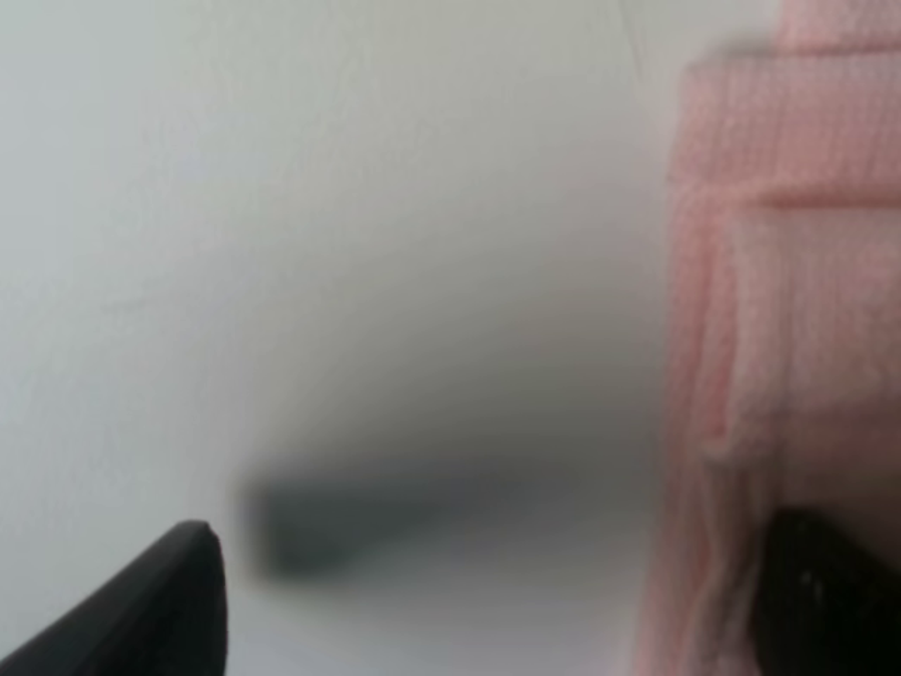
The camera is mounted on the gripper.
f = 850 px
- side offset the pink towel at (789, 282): Right by 1.4 inches
